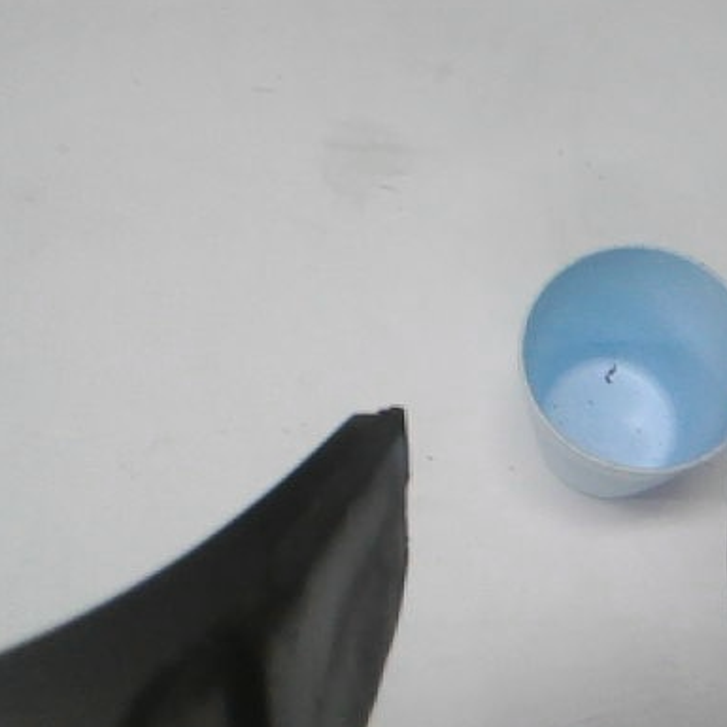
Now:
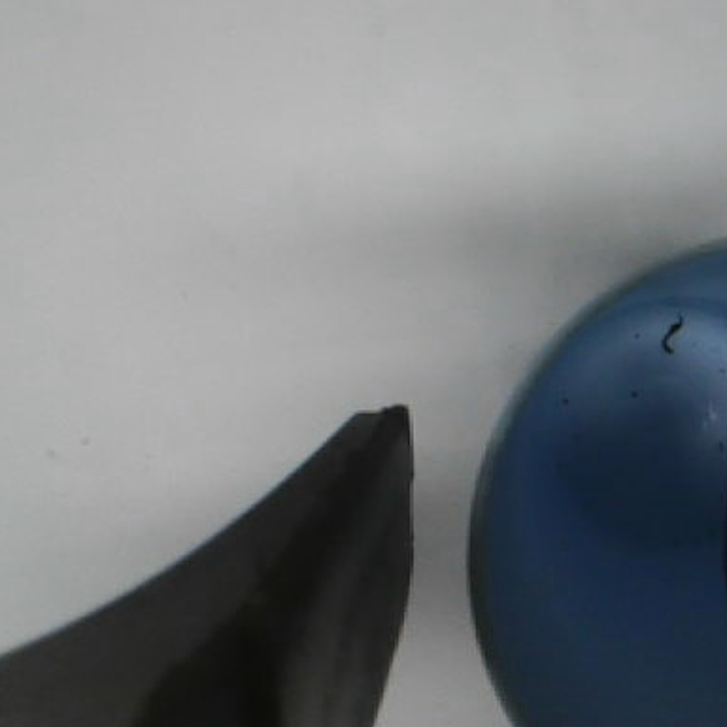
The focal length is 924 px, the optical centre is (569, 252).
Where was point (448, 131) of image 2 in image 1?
[497, 279]
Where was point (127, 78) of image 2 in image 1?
[344, 255]
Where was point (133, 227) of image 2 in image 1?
[341, 321]
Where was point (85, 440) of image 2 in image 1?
[308, 423]
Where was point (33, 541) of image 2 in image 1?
[275, 474]
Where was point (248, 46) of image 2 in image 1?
[402, 241]
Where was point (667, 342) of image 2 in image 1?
[608, 377]
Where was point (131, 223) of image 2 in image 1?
[340, 319]
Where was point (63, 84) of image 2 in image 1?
[313, 257]
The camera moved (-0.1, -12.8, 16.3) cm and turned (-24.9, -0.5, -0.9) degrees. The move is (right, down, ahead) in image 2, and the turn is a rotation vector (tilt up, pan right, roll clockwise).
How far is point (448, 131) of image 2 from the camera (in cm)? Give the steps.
In image 1: (497, 279)
Lens distortion: small
With the camera's turn undone = (497, 279) rotated by (24.9, 0.5, 0.9) degrees = (502, -146)
Disparity in y = -146 - 131 = -277 px
Pixels from centre = -146 - 252 = -398 px
Depth = (focal length * move down - pixels from centre * move ahead) / disparity = (924 * (-12.8) - (-398) * 16.3) / (-277) = (-11827.2 - (-6487.4)) / (-277) = -5339.8 / (-277) = 19.3 cm
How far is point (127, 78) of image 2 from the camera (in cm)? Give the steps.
In image 1: (344, 255)
Lens distortion: small
With the camera's turn undone = (344, 255) rotated by (24.9, 0.5, 0.9) degrees = (334, -177)
Disparity in y = -177 - 78 = -255 px
Pixels from centre = -177 - 252 = -429 px
Depth = (focal length * move down - pixels from centre * move ahead) / disparity = (924 * (-12.8) - (-429) * 16.3) / (-255) = (-11827.2 - (-6992.7)) / (-255) = -4834.5 / (-255) = 19.0 cm
